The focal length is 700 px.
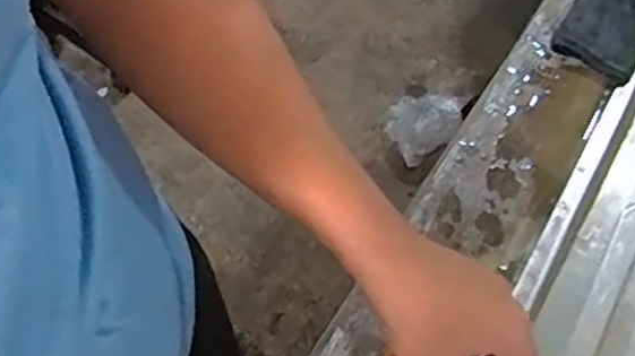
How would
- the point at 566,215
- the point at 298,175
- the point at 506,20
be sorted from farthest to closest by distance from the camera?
1. the point at 506,20
2. the point at 566,215
3. the point at 298,175

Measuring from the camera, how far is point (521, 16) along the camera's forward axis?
1.852 metres

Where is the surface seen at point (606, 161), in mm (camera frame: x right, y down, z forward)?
(235, -15, 575)

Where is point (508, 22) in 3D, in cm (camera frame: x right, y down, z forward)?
(51.6, -42.3, 185.4)

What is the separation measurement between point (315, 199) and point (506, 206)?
8.91 inches

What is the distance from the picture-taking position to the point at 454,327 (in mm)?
377

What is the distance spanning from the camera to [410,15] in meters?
1.821

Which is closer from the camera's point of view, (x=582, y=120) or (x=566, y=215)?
(x=566, y=215)

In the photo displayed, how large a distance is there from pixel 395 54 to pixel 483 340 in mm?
1434

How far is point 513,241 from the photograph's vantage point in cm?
53.2

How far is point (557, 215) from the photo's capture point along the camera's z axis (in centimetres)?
54.2

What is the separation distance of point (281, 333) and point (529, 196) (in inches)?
34.18

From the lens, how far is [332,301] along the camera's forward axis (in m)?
1.371

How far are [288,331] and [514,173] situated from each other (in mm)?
864

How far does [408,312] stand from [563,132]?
29.0 centimetres

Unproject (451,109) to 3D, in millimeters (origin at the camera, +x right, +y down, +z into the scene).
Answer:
(284, -149, 1479)

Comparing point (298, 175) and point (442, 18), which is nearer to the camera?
point (298, 175)

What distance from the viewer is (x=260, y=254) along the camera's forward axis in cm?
140.5

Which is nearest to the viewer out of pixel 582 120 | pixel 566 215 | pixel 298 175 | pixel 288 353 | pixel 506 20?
pixel 298 175

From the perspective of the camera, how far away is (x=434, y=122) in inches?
59.06

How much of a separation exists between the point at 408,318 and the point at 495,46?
1.586 m

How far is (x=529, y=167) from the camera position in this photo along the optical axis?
0.565 meters

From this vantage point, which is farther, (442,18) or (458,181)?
(442,18)
